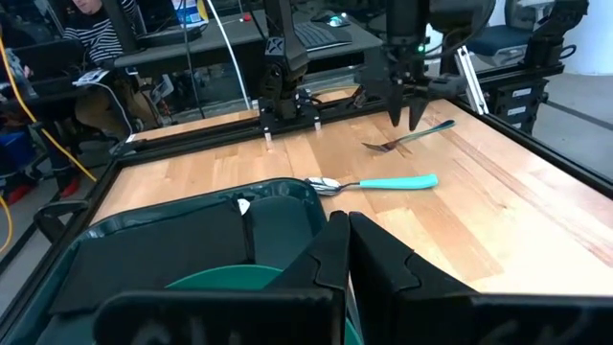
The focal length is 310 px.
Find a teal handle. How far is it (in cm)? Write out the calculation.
Location: (420, 182)
Edges: (361, 187), (437, 180)
Span in pixels = √((437 - 361)² + (187 - 180)²) = 76 px
Physical span ≈ 10.8 cm
Distance from the camera = focal length × physical span / span in pixels = 310 × 10.8 / 76 = 44.1 cm
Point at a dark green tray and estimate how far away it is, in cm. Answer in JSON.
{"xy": [31, 327], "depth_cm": 33.3}
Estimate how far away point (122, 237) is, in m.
0.433
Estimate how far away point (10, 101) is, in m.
1.507
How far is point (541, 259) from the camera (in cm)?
33.1
